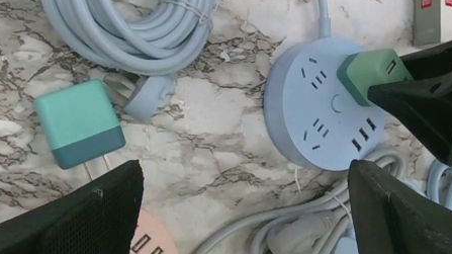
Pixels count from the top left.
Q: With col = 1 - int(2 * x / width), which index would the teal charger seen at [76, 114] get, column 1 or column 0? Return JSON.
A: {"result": "column 1"}
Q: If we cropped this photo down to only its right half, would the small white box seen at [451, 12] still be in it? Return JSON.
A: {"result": "yes"}
